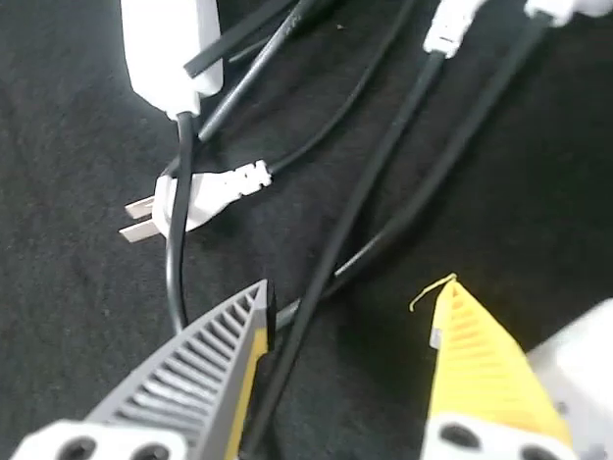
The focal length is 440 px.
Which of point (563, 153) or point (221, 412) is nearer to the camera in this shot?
point (221, 412)

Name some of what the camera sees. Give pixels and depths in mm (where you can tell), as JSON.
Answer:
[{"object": "loose plug", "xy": [209, 195], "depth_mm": 160}, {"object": "black cord", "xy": [174, 261]}]

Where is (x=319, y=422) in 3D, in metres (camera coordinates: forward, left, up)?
(0.142, -0.004, -0.062)

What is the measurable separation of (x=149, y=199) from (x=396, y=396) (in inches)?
4.56

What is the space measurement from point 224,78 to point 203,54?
23 mm

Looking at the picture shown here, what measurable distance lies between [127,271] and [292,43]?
0.110 m

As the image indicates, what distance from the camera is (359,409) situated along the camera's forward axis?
0.454 feet

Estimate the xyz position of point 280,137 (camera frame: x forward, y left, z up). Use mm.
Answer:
(163, 9, 34)

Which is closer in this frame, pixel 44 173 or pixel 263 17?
pixel 263 17

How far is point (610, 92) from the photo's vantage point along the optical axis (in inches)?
5.08

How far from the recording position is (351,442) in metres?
0.138

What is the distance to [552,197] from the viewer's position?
130 mm

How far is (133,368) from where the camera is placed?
0.170 metres

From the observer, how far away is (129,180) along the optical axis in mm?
184

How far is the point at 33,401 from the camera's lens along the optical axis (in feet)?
0.604

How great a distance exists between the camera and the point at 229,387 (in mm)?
90

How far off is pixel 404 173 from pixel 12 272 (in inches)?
6.94

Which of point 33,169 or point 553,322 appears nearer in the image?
point 553,322
